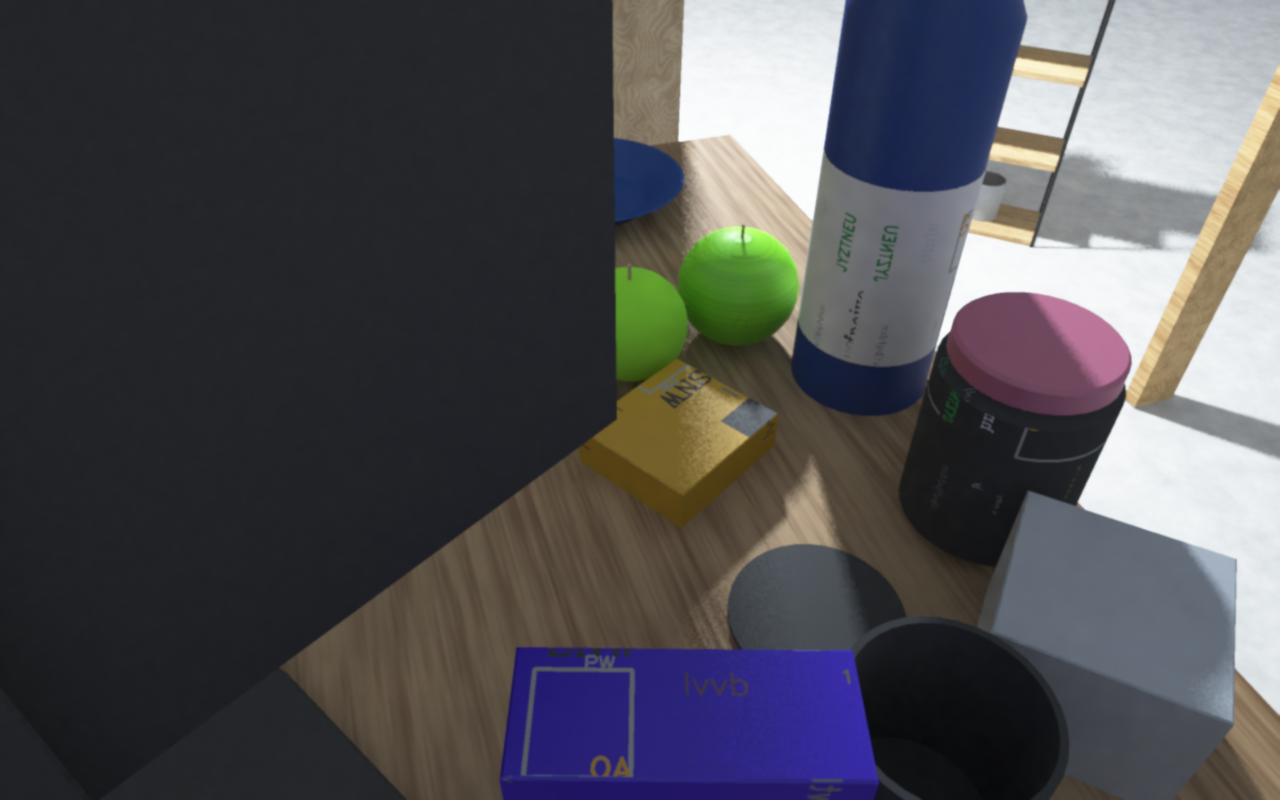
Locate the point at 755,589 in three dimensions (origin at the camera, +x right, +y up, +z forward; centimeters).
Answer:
(5.9, -9.6, 46.5)

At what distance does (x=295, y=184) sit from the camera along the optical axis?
241 millimetres

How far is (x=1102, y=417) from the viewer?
417 millimetres

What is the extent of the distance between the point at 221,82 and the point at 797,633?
34.5 centimetres

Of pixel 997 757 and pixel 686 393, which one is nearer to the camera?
pixel 997 757

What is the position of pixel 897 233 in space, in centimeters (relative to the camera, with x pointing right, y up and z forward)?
(13.7, 8.9, 48.7)

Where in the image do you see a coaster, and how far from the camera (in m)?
(808,600), 0.460 m

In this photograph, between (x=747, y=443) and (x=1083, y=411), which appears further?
(x=747, y=443)

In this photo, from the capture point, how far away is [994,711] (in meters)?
0.36

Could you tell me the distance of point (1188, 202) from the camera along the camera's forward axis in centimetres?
258.2

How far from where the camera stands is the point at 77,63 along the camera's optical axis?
0.623 feet

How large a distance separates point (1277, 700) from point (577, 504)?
1.40m

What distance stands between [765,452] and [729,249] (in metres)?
0.13

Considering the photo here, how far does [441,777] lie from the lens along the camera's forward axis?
0.39 metres

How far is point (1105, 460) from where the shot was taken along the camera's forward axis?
179.2 centimetres

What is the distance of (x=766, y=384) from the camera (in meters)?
0.59

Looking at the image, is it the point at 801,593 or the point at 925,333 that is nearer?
the point at 801,593

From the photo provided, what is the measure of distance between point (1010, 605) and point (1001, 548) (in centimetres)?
9.6
